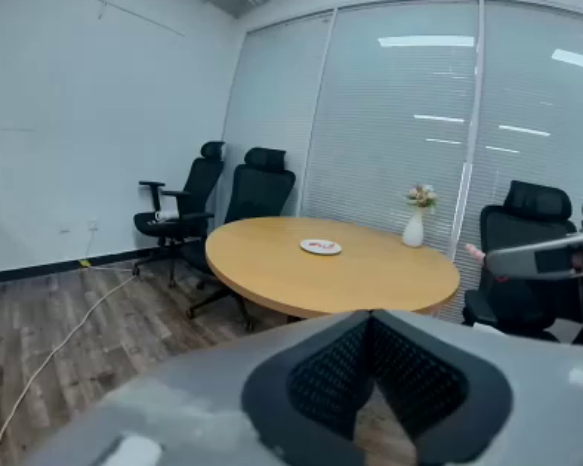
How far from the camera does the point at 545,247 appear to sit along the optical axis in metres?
0.110

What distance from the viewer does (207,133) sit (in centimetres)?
216.7

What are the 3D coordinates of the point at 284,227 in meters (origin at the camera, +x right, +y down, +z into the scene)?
(-0.033, -0.028, 1.102)

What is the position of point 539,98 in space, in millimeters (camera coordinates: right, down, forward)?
(1235, -669, 544)

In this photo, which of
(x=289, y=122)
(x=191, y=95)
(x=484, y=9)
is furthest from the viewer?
(x=191, y=95)

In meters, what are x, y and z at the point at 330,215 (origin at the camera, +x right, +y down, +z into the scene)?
(0.262, -0.118, 1.507)

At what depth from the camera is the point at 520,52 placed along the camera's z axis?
533 mm

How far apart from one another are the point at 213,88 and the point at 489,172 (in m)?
2.490

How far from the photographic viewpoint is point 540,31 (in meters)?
0.399

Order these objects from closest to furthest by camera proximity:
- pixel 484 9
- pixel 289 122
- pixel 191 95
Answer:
pixel 484 9
pixel 289 122
pixel 191 95

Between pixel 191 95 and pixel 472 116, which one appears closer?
pixel 472 116

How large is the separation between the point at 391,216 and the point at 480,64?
1.062 meters

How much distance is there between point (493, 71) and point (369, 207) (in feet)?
3.667

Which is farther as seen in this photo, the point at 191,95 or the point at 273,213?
the point at 191,95

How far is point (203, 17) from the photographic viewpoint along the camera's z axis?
164.5 cm

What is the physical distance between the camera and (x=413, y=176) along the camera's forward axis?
1.104m

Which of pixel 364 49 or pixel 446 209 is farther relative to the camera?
pixel 364 49

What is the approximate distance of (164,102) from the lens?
181.0 centimetres

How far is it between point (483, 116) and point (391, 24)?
2.934ft

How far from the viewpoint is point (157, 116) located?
71.42 inches

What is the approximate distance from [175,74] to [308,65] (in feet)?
4.189

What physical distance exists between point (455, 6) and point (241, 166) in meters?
1.908

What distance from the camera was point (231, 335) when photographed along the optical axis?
4.535 ft
